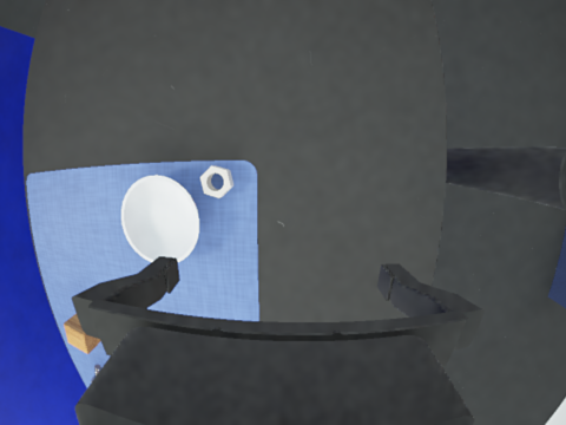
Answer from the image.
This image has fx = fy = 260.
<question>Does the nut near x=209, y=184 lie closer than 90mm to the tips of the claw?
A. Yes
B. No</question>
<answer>B</answer>
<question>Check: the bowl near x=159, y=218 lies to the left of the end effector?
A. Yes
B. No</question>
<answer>A</answer>
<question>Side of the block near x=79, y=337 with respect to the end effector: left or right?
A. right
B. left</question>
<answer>B</answer>
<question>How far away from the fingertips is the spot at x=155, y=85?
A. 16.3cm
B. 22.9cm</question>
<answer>B</answer>
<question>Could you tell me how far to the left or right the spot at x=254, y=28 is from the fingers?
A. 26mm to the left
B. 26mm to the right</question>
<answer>A</answer>
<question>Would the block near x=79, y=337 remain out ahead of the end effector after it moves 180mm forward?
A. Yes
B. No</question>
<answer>B</answer>
